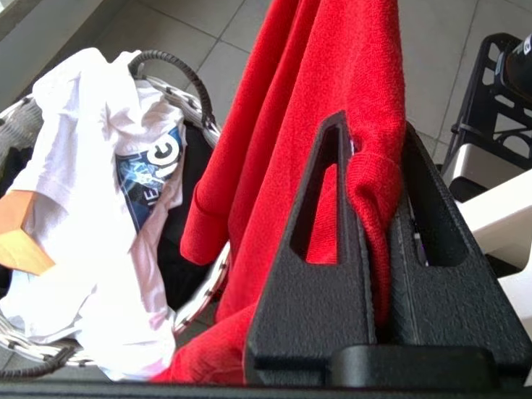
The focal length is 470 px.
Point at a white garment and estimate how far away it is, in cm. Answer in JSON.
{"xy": [111, 132], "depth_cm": 65.3}
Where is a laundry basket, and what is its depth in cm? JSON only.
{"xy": [12, 132], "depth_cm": 64.7}
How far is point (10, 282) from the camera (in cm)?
59.5
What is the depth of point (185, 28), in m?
1.16
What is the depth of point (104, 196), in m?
0.62
